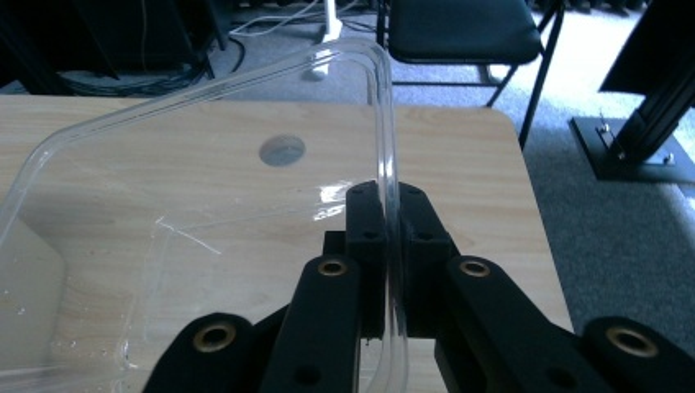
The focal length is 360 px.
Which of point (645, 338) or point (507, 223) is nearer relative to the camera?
point (645, 338)

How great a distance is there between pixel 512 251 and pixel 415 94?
4.035 ft

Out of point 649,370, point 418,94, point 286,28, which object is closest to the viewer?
point 649,370

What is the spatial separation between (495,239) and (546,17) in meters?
0.845

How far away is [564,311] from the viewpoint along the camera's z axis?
0.854ft

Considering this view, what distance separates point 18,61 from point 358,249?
166.0 centimetres

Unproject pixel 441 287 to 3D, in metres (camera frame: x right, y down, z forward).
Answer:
(0.020, 0.019, 0.074)

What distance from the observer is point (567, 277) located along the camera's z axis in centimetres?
93.4

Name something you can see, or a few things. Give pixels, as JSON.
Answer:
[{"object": "clear plastic lid", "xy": [197, 221]}]

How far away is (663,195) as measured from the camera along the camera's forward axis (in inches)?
42.45

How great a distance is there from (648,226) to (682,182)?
0.748ft

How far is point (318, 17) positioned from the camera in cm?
194.7

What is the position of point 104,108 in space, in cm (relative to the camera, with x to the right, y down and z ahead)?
(-31.0, -11.2, 45.2)

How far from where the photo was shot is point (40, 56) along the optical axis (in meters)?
1.259

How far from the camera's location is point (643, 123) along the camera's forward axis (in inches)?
43.01

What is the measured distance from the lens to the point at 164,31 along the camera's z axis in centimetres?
142.9

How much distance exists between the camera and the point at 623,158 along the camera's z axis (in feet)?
3.770
